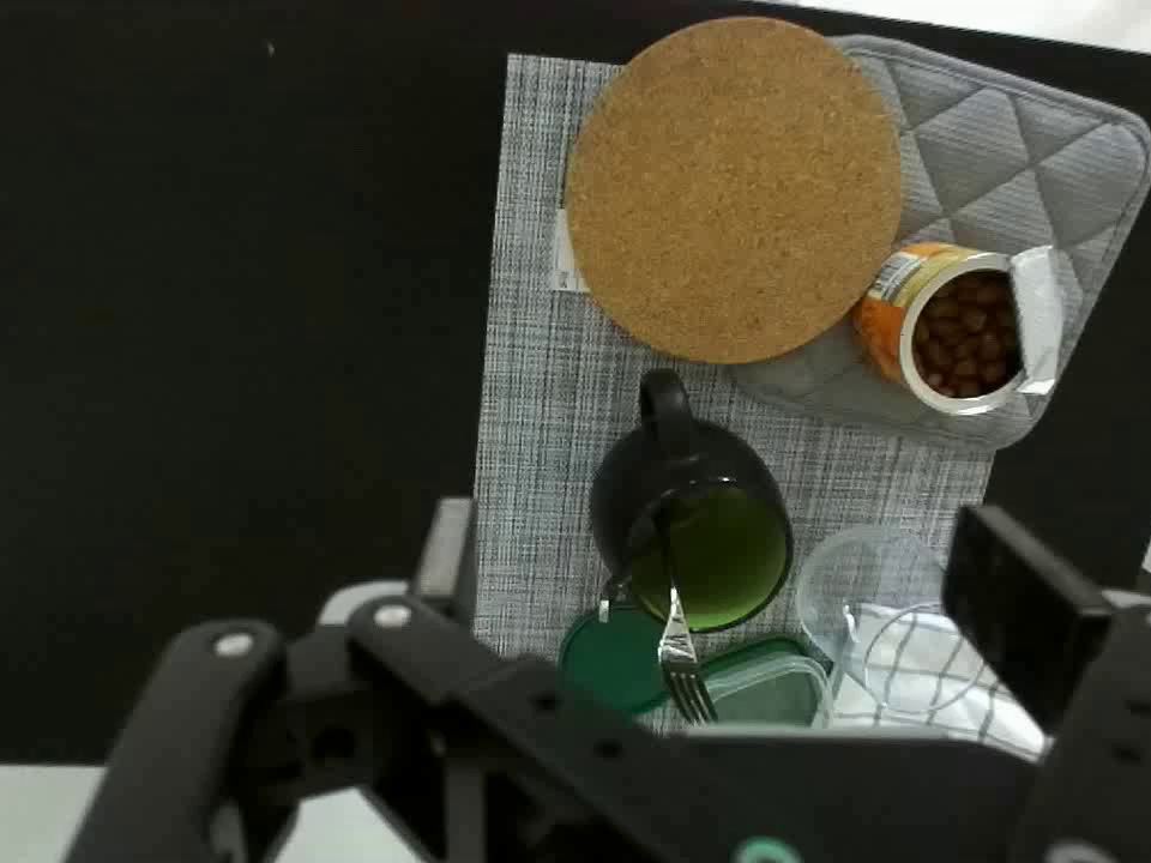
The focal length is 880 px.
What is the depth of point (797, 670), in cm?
56.9
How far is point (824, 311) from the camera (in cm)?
48.7
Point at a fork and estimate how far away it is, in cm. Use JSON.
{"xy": [676, 649], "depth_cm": 45.7}
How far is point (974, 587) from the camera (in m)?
0.150
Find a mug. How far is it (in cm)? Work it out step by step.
Pixel: (682, 477)
Edges: (673, 372), (703, 631)
Size in pixels = √((703 − 673)² + (631 − 372)²) = 261 px
True size ≈ 13.6 cm
Depth = focal length × true size ÷ size in pixels = 880 × 13.6 ÷ 261 = 45.9 cm
